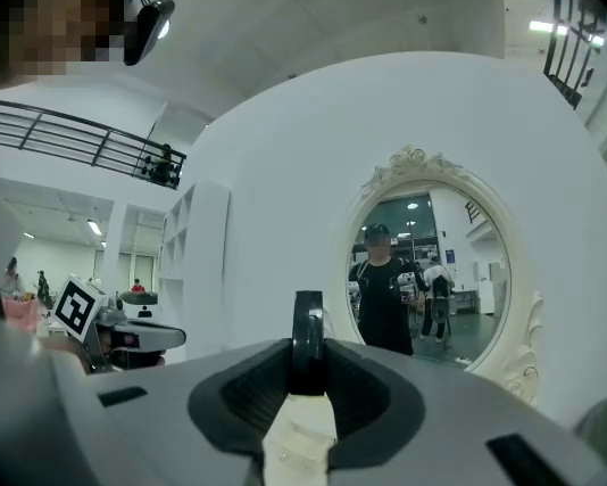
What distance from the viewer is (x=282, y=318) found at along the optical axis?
26.88 inches

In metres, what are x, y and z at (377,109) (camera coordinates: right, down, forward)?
(0.294, -0.542, 0.570)

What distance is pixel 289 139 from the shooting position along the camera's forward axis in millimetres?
867

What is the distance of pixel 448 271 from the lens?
37.2 cm

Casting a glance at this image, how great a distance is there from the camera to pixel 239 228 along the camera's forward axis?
1.004 meters

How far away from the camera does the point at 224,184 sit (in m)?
1.270

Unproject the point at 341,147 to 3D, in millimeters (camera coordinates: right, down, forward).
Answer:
(151, -388, 644)

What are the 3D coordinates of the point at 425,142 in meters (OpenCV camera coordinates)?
(0.388, -0.330, 0.444)

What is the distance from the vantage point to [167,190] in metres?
2.449

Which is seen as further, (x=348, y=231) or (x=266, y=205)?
(x=266, y=205)

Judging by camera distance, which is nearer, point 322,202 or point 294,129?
point 322,202

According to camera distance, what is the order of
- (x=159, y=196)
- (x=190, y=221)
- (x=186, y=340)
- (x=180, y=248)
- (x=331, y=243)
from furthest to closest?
(x=159, y=196)
(x=180, y=248)
(x=190, y=221)
(x=186, y=340)
(x=331, y=243)

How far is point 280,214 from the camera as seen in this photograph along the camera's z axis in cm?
79.1

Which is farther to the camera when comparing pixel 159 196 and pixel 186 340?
pixel 159 196

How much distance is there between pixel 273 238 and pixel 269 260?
0.101 meters

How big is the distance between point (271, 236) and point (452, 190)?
28.42 inches

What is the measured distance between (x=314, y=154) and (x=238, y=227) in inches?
23.93

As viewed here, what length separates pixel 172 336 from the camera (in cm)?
19.0

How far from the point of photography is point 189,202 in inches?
45.12

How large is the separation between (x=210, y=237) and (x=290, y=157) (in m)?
0.672

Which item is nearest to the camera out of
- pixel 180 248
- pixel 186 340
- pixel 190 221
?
pixel 186 340

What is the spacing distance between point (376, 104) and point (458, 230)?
1.937 feet

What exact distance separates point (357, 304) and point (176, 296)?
1.572 metres
